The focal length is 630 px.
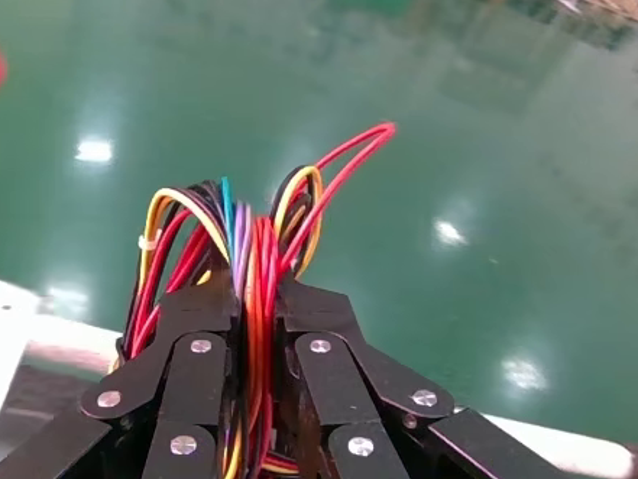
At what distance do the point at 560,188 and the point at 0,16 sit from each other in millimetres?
2515

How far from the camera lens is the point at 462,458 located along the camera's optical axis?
0.307 ft

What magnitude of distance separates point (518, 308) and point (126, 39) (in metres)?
1.837

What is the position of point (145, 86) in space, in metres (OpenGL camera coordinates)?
(-0.667, 0.591, -2.363)

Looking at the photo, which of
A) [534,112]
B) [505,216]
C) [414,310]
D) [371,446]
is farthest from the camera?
[534,112]

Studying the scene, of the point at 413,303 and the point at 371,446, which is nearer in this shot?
the point at 371,446

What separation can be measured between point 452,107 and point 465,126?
0.156 meters

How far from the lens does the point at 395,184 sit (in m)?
2.542

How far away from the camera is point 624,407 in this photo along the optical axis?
2106mm

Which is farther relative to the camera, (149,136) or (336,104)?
(336,104)

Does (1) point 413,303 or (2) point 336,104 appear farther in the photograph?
(2) point 336,104

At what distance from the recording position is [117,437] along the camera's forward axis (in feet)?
0.301

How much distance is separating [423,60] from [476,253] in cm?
161.9

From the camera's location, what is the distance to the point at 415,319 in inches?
78.71

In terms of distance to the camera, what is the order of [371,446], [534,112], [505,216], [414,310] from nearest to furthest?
[371,446] < [414,310] < [505,216] < [534,112]

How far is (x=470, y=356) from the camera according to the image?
6.492 feet

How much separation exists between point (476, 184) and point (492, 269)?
551 millimetres

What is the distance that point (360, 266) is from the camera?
2.080 meters

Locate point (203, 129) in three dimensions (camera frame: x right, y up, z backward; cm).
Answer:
(-42.9, 40.6, -230.2)

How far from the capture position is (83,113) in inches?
82.16

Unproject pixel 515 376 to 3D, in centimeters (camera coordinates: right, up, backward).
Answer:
(57.5, -41.2, -199.9)

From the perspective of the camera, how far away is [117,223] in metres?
1.785

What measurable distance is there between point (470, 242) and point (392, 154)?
0.514 meters
